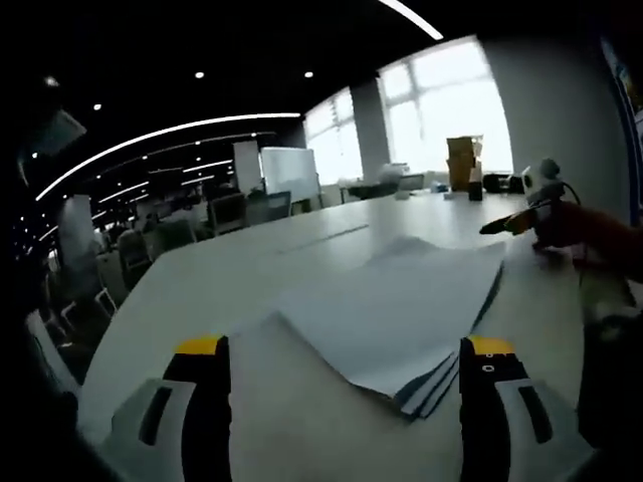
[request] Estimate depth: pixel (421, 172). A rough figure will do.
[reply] The depth is 102 in.
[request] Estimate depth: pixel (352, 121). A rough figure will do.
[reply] The depth is 130 in.
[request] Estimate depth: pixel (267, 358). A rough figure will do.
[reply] The depth is 7 in.
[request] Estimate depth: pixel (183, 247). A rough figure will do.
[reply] The depth is 32 in.
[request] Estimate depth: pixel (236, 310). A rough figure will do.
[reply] The depth is 10 in.
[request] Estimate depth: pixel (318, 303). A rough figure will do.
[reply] The depth is 10 in.
